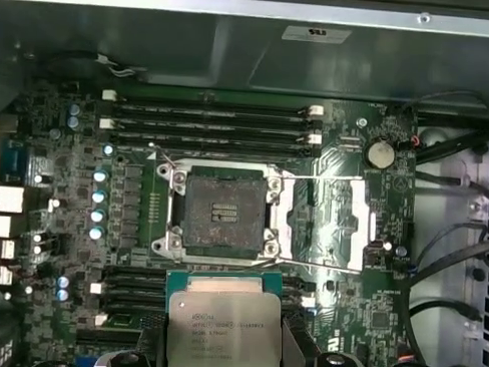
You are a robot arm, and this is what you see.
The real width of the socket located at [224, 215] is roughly 0.086m.
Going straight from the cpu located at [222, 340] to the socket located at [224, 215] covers 0.147m.
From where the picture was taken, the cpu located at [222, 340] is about 0.148m away.
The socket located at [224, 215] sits 0.292m from the camera.
